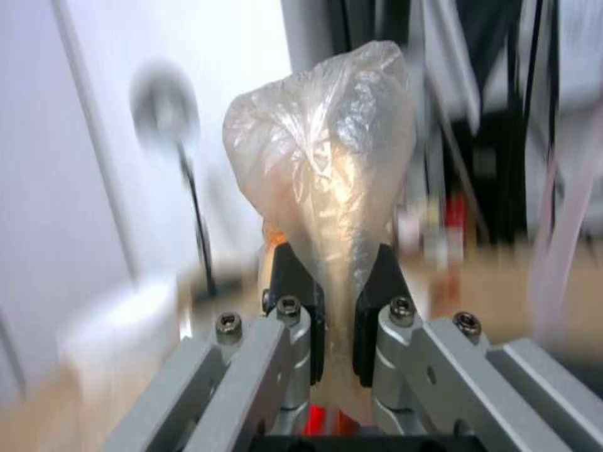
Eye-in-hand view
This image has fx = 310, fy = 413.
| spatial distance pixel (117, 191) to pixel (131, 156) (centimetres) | 17.0 |
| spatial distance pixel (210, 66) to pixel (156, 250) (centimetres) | 62.4 |
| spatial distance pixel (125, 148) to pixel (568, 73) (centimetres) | 238.4 |
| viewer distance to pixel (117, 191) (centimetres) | 121.5 |
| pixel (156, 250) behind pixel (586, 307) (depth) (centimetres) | 70.8 |
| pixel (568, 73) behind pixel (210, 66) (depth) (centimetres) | 92.9 |
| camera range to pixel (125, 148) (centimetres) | 112.5 |
